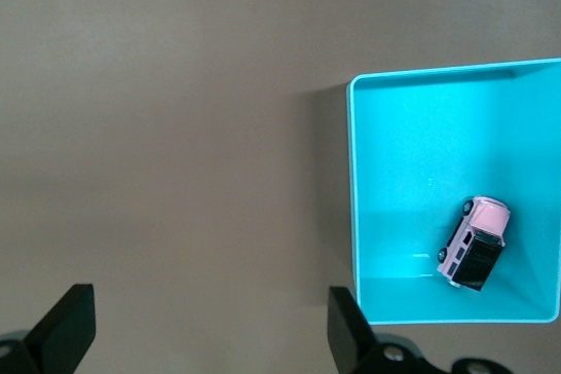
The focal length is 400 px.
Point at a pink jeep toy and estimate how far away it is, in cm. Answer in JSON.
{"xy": [476, 246], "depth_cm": 52.6}
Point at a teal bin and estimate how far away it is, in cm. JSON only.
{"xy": [441, 138], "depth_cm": 55.8}
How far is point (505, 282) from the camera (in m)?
0.57
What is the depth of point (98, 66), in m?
0.59
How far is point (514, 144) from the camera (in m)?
0.54
